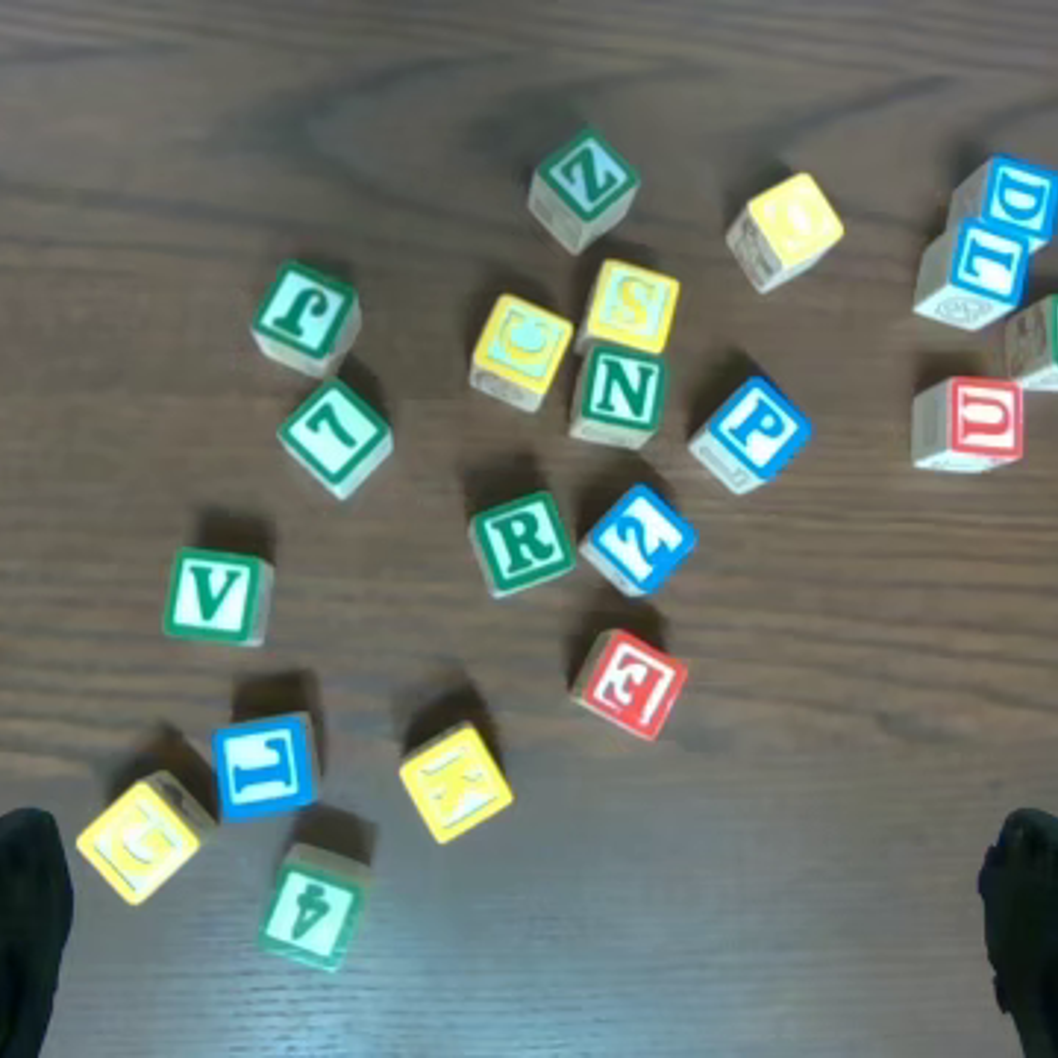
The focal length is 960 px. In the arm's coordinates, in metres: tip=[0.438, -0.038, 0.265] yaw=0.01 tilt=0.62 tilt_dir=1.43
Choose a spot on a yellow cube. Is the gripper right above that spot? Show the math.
Yellow cube: pixel (448, 774)
Going straight down, the gripper lands at: (436, 735)
Gap right in the picture ~ 0.004 m
Gap up in the picture ~ -0.013 m
Picture right, in the arm's axes = (cos(yaw), sin(yaw)) = (cos(0.01), sin(0.01)) = (1.000, 0.010)
Picture up, in the arm's axes = (-sin(yaw), cos(yaw)) = (-0.010, 1.000)
Move = gap right * picture right + gap up * picture up = 0.004 * (1.000, 0.010) + (-0.013) * (-0.010, 1.000) = (0.004, -0.013) m
Target = tip + move = (0.438, -0.038) + (0.004, -0.013) = (0.442, -0.051) m
Length of the move = sqrt(0.004**2 + (-0.013)**2) = 0.014 m
Lined up (within 0.02 m)? 0.014 < 0.02, so yes
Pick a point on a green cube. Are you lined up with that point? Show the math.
Green cube: pixel (521, 548)
Going straight down, the gripper lands at: (436, 735)
Gap right in the picture ~ 0.029 m
Gap up in the picture ~ 0.066 m
Picture right, in the arm's axes = (cos(yaw), sin(yaw)) = (cos(0.01), sin(0.01)) = (1.000, 0.010)
Picture up, in the arm's axes = (-sin(yaw), cos(yaw)) = (-0.010, 1.000)
Move = gap right * picture right + gap up * picture up = 0.029 * (1.000, 0.010) + 0.066 * (-0.010, 1.000) = (0.028, 0.066) m
Target = tip + move = (0.438, -0.038) + (0.028, 0.066) = (0.466, 0.028) m
Length of the move = sqrt(0.028**2 + 0.066**2) = 0.072 m
Lined up (within 0.02 m)? 0.072 >= 0.02, so no
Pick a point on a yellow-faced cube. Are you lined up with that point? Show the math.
Yellow-faced cube: pixel (136, 841)
Going straight down, the gripper lands at: (436, 735)
Gap right in the picture ~ -0.099 m
Gap up in the picture ~ -0.036 m
Picture right, in the arm's axes = (cos(yaw), sin(yaw)) = (cos(0.01), sin(0.01)) = (1.000, 0.010)
Picture up, in the arm's axes = (-sin(yaw), cos(yaw)) = (-0.010, 1.000)
Move = gap right * picture right + gap up * picture up = -0.099 * (1.000, 0.010) + (-0.036) * (-0.010, 1.000) = (-0.099, -0.037) m
Target = tip + move = (0.438, -0.038) + (-0.099, -0.037) = (0.339, -0.075) m
Length of the move = sqrt((-0.099)**2 + (-0.037)**2) = 0.106 m
Lined up (within 0.02 m)? 0.106 >= 0.02, so no
